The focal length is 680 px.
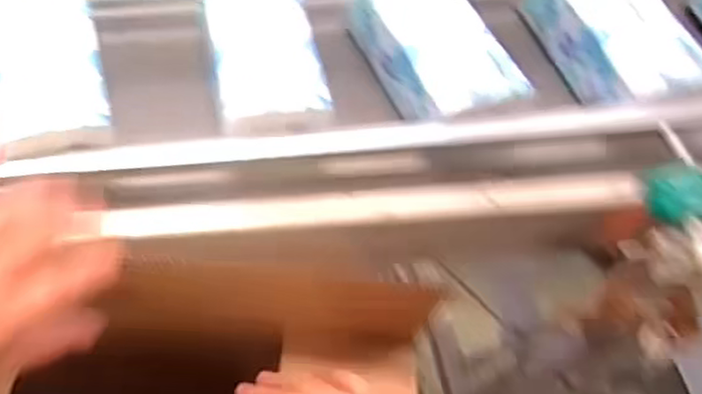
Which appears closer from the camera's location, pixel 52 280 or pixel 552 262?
pixel 52 280

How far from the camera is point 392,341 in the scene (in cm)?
49.7

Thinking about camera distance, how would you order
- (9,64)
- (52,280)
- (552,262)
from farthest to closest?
(552,262) > (9,64) > (52,280)

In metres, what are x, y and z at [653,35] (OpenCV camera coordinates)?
(0.244, -0.138, 0.642)

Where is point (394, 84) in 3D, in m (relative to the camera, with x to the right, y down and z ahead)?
(0.034, -0.103, 0.638)

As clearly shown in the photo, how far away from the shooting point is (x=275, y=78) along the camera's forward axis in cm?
56.6

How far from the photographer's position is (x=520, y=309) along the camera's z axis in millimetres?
999

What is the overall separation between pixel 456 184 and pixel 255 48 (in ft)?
0.712

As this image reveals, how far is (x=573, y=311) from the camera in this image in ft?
3.073

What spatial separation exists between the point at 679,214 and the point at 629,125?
3.18 inches

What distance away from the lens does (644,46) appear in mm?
639

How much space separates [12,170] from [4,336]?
200 mm

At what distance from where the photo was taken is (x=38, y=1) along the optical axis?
55.2cm

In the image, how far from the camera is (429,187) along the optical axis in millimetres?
644

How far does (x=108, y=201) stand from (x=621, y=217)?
420mm

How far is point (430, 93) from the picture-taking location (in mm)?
589

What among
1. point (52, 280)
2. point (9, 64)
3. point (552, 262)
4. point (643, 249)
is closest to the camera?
point (52, 280)

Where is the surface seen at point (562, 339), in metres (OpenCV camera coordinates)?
(0.251, 0.176, 0.950)

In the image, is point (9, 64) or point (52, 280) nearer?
point (52, 280)

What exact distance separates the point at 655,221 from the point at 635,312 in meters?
0.083

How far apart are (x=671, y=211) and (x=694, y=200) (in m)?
0.017

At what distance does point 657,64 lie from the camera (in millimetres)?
636
